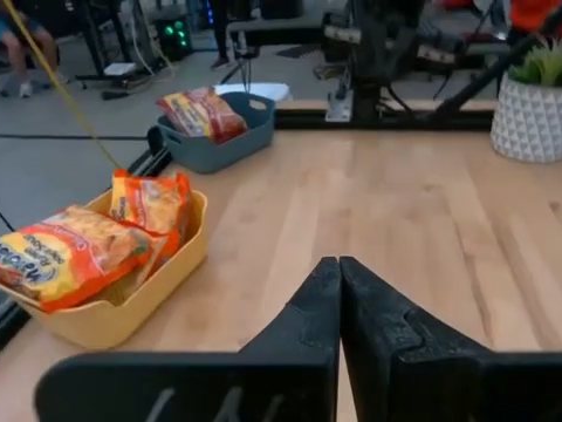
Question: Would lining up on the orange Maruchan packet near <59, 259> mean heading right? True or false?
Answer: false

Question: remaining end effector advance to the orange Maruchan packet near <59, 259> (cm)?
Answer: I'd say 21.5 cm.

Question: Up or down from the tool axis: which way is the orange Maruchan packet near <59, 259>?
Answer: Move the gripper down.

